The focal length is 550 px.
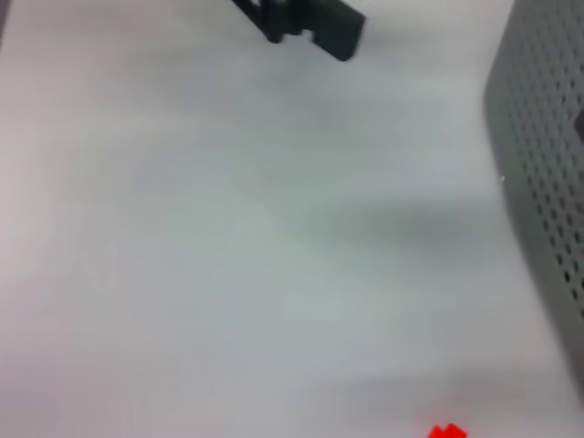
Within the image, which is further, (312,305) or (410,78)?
(410,78)

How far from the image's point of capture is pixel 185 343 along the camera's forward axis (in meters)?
0.302

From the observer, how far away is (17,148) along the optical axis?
1.248 ft

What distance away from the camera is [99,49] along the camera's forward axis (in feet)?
1.441

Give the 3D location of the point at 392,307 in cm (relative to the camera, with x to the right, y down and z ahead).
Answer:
(5.5, 4.9, 31.6)

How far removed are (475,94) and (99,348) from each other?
31.1 cm

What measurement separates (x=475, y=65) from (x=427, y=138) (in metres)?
0.089

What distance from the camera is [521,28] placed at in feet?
1.065

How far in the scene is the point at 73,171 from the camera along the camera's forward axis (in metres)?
0.369

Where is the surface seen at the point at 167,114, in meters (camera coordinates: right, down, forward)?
(-0.094, -0.077, 0.400)

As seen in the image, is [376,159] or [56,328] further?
[376,159]

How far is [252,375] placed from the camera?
0.959 ft

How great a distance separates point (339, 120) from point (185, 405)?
22.0 centimetres

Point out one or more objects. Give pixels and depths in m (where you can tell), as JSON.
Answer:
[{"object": "bin wall", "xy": [547, 182], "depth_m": 0.298}, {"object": "block", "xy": [447, 431]}]

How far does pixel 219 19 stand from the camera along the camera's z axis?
46.1 centimetres

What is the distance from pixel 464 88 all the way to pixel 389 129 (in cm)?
7.3

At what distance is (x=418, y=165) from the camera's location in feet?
1.232
